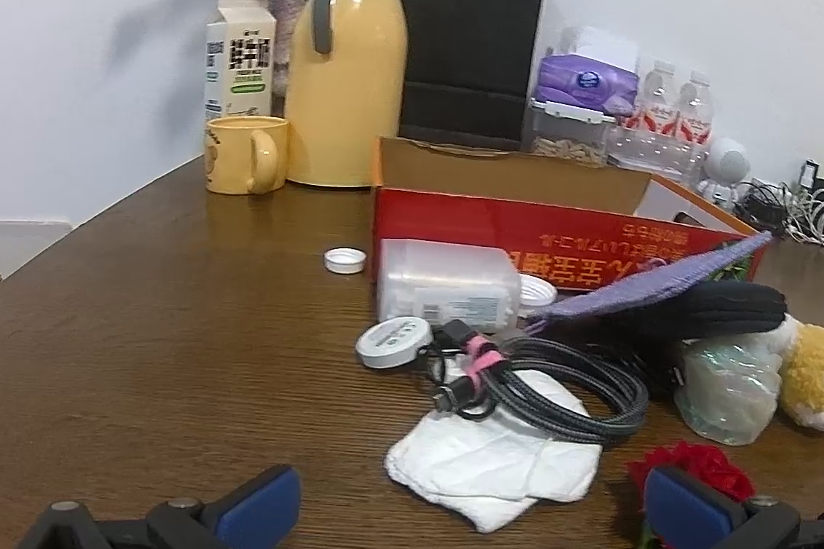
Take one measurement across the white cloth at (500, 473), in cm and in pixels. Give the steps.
Actual size ≈ 7.5 cm
Opposite edges: (405, 436), (571, 501)
Size in pixels = √((571 − 405)² + (501 − 436)²) = 178 px
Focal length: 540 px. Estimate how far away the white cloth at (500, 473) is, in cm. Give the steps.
Depth = focal length × actual size / size in pixels = 540 × 7.5 / 178 = 22.8 cm
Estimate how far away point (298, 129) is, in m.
0.565
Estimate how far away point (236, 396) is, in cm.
25.1
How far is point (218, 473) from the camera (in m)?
0.205
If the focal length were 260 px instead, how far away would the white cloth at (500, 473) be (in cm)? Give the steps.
Depth = focal length × actual size / size in pixels = 260 × 7.5 / 178 = 11.0 cm
